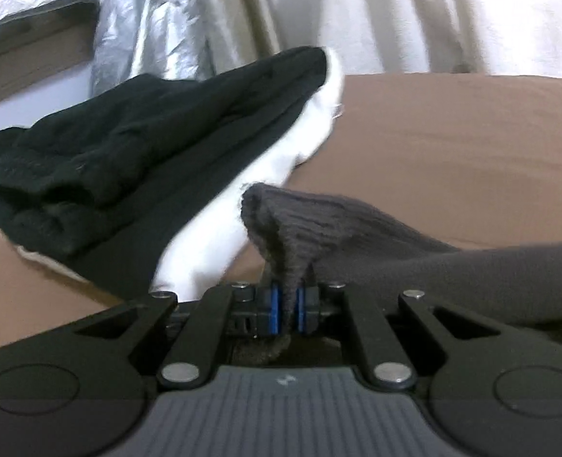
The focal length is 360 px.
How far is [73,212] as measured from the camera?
0.27m

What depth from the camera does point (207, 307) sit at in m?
0.10

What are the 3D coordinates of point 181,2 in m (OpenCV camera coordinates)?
(-0.321, -0.711, 0.955)

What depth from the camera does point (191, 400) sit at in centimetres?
5.8

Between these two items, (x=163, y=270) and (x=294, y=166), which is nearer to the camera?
(x=163, y=270)

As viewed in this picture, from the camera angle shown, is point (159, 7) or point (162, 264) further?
point (159, 7)

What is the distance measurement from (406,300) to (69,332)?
0.09 metres

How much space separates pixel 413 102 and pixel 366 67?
36.0 cm

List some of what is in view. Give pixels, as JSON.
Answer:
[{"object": "dark grey knitted garment", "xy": [497, 272]}]

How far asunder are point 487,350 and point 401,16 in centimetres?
85.4

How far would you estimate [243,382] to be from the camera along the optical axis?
63 millimetres

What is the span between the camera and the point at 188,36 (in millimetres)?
1021

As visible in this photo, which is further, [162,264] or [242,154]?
[242,154]

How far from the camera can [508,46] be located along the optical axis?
1.929 feet

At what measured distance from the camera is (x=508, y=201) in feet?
0.99

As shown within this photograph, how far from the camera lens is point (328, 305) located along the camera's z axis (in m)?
0.11

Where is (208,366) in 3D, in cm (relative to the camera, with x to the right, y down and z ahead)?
(-1.4, 2.8, 6.7)

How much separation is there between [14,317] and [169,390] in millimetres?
374
